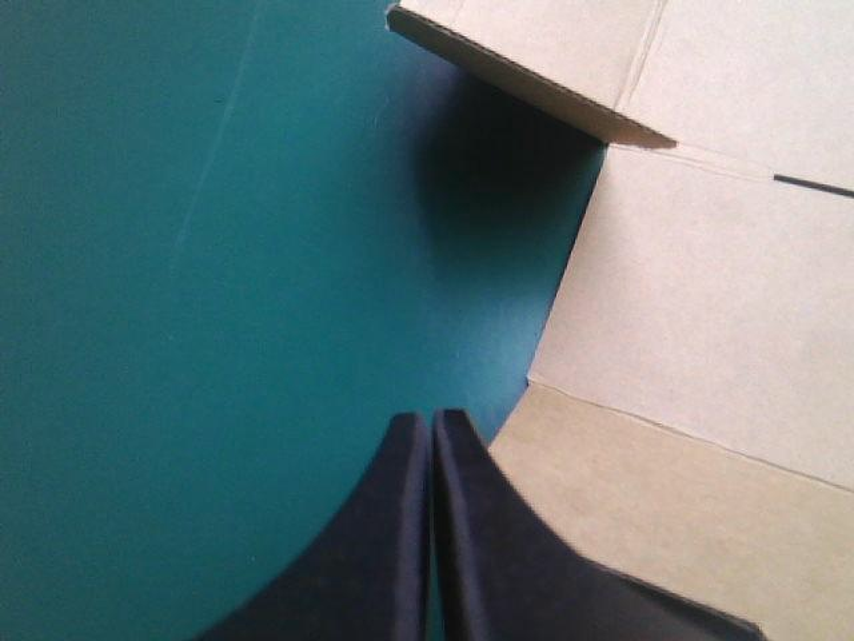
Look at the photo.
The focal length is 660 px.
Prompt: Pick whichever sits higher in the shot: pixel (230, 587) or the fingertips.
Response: the fingertips

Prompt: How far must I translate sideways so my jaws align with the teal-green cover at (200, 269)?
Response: left 8.6 centimetres

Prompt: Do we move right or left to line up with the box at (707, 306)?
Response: right

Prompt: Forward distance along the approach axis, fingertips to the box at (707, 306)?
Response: 10.1 centimetres

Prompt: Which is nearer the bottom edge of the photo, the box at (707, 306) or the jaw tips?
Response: the jaw tips

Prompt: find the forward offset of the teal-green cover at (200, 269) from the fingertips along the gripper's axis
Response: 14.3 centimetres

